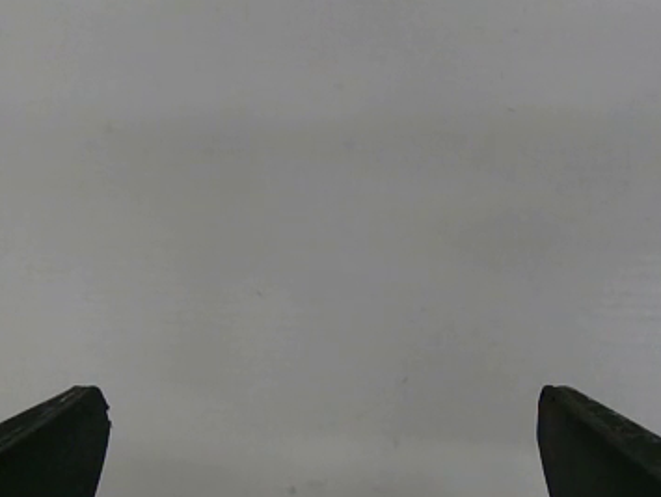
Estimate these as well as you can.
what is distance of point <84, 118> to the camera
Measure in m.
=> Roughly 0.314 m
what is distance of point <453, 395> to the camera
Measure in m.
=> Roughly 0.238 m
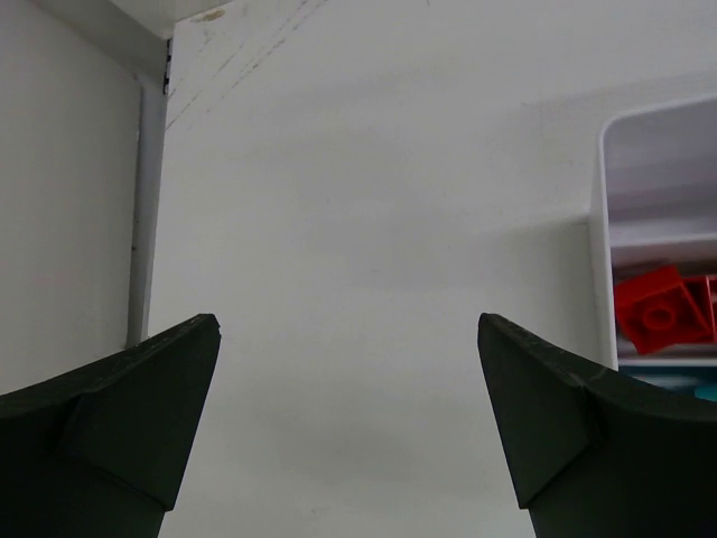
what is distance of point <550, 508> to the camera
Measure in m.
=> Roughly 0.094 m
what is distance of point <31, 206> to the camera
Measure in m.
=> Roughly 0.436 m
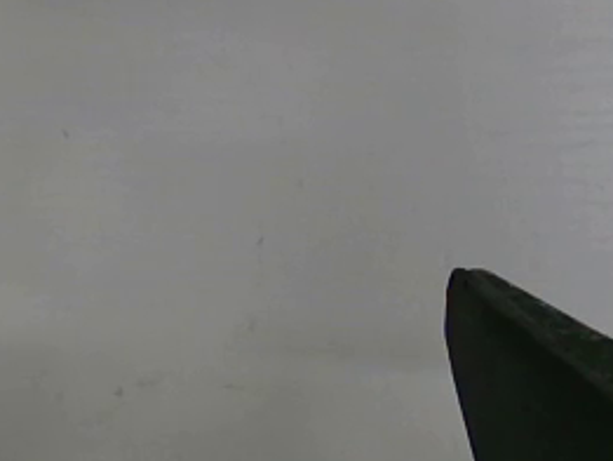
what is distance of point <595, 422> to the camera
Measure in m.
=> Roughly 0.099 m
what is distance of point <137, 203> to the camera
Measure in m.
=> Roughly 0.243 m
